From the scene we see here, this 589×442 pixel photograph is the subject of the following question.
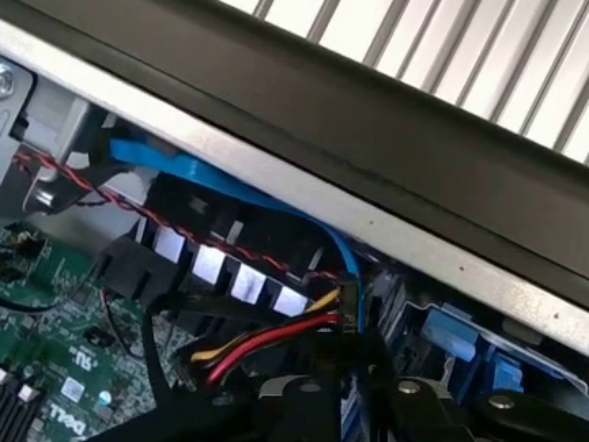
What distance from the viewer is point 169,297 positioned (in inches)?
9.67

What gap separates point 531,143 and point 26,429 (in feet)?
1.11

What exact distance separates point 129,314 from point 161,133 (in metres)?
0.19

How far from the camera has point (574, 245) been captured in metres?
0.14

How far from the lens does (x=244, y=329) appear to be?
0.24 m

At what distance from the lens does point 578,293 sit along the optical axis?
145 mm

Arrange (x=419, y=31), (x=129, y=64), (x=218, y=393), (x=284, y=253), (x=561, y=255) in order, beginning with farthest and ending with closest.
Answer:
(x=419, y=31) > (x=284, y=253) > (x=129, y=64) > (x=561, y=255) > (x=218, y=393)

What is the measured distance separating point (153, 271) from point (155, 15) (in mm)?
121

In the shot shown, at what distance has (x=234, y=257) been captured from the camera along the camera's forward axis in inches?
8.97

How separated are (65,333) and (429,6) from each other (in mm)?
306

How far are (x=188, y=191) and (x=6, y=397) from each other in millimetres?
209

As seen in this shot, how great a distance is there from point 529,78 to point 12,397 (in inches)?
14.67

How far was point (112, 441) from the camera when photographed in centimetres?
8.9

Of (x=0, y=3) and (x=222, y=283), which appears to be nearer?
(x=0, y=3)

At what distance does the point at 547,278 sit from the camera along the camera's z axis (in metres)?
0.15

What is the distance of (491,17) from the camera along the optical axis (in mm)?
315

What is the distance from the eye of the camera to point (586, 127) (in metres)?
0.30

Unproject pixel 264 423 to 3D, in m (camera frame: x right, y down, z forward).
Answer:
(-0.006, 0.038, 0.102)

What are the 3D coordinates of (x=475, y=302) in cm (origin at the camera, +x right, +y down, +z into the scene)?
(5.7, 2.6, 16.8)

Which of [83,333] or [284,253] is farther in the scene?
[83,333]

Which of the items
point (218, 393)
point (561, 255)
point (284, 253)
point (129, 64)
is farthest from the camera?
point (284, 253)

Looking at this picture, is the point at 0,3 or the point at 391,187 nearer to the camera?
the point at 391,187

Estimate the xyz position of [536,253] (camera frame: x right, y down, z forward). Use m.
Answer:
(0.067, 0.009, 0.146)
